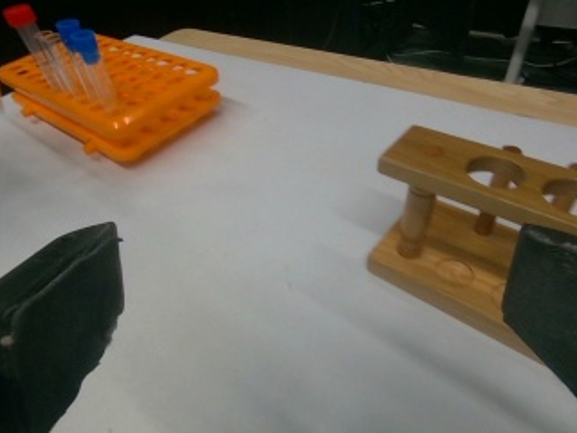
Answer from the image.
Prompt: Tell me how far into the scene the wooden rack at <503, 199> sits, measured from the camera. Measure in metres.
Response: 0.156 meters

Prompt: Find the depth of the spot at <426, 64>. Measure in metres.
Response: 1.812 meters

Prompt: I need to know if the orange rack at <150, 91> is closer than 0.2 meters to the camera.
Response: Nope

Prompt: Estimate, in the real 3D scene, the distance from the wooden rack at <503, 199> to the orange rack at <150, 91>. Measure in metres.
Response: 0.302 meters

Prompt: Estimate the camera's range to the spot at <502, 94>. Measure in metres.
Response: 0.413 meters

Prompt: Depth reading at the spot at <177, 172>? Measure in metres.
Response: 0.332 meters

Prompt: What's the depth to the spot at <366, 349>? Measure in metres.
Response: 0.206 meters

